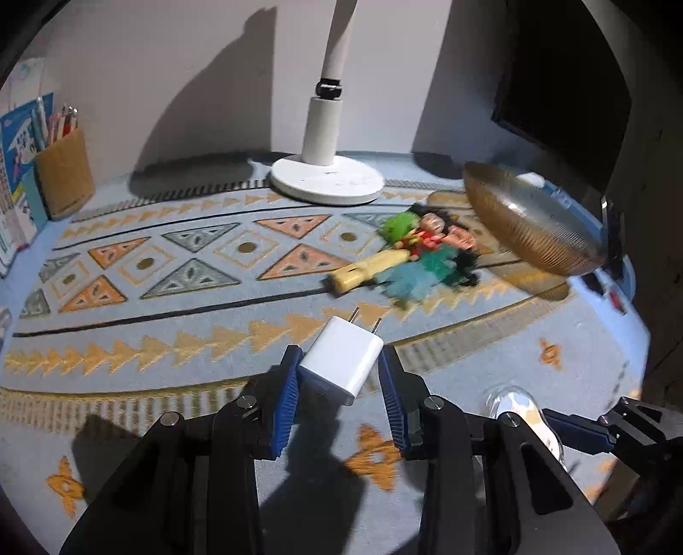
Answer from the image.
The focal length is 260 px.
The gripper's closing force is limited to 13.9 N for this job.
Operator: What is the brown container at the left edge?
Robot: A pen holder
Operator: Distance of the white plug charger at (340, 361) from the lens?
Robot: 10.1cm
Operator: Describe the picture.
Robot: A gripper holds a white plug adapter above a table with a patterned cloth, with a pile of small colourful toys, a ribbed amber dish, a white stand and a pen holder around it.
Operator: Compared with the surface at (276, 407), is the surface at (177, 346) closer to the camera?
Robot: no
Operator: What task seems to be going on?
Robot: The gripper seems to be picking up or moving a white charger plug.
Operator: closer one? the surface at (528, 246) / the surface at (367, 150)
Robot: the surface at (528, 246)
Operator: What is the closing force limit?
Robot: The closing force limit is 13.9 N.
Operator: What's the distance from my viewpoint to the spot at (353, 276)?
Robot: 19.7cm
